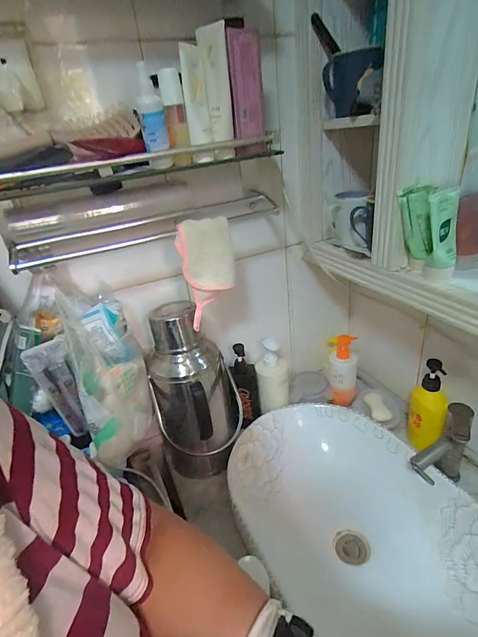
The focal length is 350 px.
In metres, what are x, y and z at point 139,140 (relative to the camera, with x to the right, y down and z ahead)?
(-0.151, -0.270, 0.537)

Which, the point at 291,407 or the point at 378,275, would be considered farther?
the point at 291,407

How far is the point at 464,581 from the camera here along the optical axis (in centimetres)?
59.9

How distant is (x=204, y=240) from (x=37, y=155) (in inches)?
11.36

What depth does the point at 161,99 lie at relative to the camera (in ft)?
1.738

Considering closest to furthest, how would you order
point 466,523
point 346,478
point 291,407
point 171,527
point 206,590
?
point 206,590, point 171,527, point 466,523, point 346,478, point 291,407

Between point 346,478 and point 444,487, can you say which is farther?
point 346,478

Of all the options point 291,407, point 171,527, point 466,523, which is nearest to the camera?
point 171,527

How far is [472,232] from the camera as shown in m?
0.559

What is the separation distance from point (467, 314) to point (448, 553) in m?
0.450

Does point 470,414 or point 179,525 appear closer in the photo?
point 179,525

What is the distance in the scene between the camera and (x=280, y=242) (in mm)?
815

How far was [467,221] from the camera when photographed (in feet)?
1.795

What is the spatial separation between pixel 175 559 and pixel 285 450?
58.6cm

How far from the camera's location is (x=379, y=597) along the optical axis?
0.638 metres

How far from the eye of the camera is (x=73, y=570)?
23.7 cm

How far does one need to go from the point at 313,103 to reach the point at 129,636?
833 millimetres

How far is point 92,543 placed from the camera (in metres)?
0.259

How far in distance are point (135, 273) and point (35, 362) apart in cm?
24.7

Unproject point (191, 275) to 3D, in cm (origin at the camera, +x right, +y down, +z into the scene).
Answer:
(-8.2, -7.4, 60.6)

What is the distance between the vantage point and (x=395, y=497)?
74.5 centimetres

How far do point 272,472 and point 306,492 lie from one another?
87 mm

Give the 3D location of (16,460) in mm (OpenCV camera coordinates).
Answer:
(-145, 92, 230)
